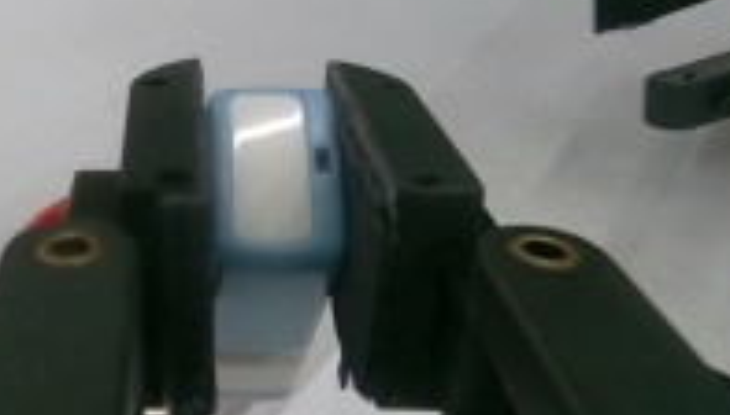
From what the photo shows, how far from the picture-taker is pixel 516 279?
0.077m

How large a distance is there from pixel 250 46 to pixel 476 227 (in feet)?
0.862

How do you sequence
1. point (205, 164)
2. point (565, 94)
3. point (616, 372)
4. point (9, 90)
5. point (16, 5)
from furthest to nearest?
point (565, 94) → point (16, 5) → point (9, 90) → point (205, 164) → point (616, 372)

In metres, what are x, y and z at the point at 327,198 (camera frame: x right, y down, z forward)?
(-0.005, -0.001, 0.099)

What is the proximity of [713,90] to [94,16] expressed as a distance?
0.738 ft

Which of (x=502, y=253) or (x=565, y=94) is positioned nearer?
(x=502, y=253)

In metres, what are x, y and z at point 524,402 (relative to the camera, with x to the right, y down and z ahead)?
(0.013, 0.016, 0.071)

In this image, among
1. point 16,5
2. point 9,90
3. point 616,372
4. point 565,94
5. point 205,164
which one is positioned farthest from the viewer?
point 565,94

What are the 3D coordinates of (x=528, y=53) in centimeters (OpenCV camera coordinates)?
(7.1, -7.0, 38.6)

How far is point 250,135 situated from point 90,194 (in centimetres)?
2.2

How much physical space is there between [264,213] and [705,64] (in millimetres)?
219

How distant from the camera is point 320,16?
362 millimetres

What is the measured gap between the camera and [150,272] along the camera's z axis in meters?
0.082

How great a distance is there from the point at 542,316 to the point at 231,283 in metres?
0.040

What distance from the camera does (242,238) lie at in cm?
9.5

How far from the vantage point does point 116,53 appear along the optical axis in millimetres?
306

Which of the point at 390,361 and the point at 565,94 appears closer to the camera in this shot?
the point at 390,361

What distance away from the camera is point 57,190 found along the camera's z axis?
25.1cm

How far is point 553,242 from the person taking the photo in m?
0.084

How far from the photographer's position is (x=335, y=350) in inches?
9.47

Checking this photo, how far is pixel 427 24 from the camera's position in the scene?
1.255ft

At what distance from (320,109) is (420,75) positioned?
0.251 m

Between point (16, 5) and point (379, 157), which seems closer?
point (379, 157)
